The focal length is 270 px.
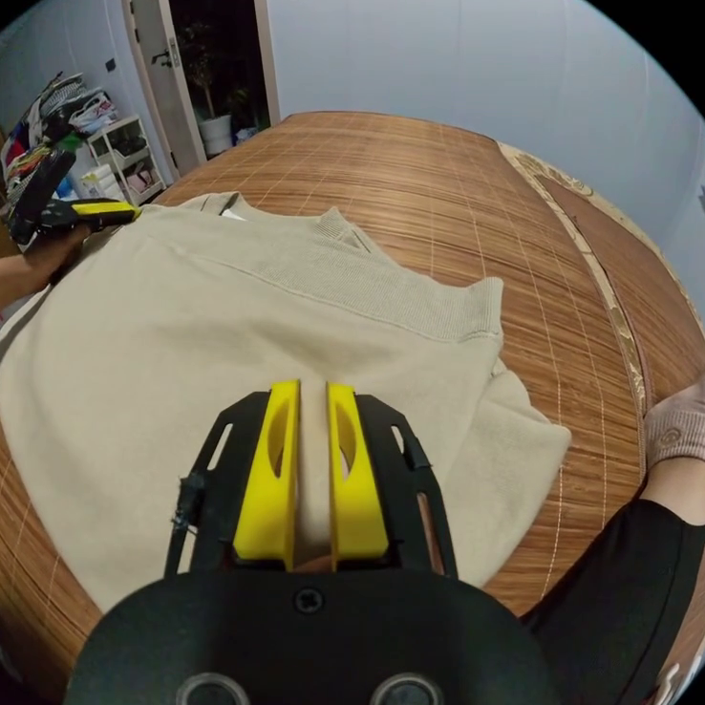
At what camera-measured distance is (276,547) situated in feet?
0.170

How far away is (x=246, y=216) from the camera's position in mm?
300

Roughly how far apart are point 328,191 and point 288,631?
0.432m

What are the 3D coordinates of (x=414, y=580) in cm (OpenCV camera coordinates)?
(1.5, 4.7, 4.2)

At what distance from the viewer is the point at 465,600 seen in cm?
3.8

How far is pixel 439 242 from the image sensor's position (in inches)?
11.49

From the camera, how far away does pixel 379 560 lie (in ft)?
0.175

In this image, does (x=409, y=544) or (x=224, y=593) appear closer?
(x=224, y=593)

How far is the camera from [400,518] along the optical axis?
0.204 feet

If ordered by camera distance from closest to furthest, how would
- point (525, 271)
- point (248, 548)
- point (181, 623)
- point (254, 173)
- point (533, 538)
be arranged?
point (181, 623)
point (248, 548)
point (533, 538)
point (525, 271)
point (254, 173)

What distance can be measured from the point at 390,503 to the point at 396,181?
0.463m

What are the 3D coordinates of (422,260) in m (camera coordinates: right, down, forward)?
(0.073, -0.096, 0.268)

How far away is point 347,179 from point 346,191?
0.179 feet

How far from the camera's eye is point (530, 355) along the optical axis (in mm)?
210

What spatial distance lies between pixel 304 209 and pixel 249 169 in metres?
0.228

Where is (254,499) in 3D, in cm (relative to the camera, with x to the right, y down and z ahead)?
(-2.7, 4.0, 6.2)

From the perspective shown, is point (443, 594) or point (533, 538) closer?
point (443, 594)

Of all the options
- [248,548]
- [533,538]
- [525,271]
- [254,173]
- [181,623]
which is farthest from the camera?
[254,173]

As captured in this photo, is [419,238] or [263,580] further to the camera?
[419,238]

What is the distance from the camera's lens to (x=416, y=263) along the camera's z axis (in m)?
0.265

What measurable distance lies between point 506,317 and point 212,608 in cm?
27.8

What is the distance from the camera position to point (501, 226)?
1.100ft

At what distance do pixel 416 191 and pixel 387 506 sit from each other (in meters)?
0.431
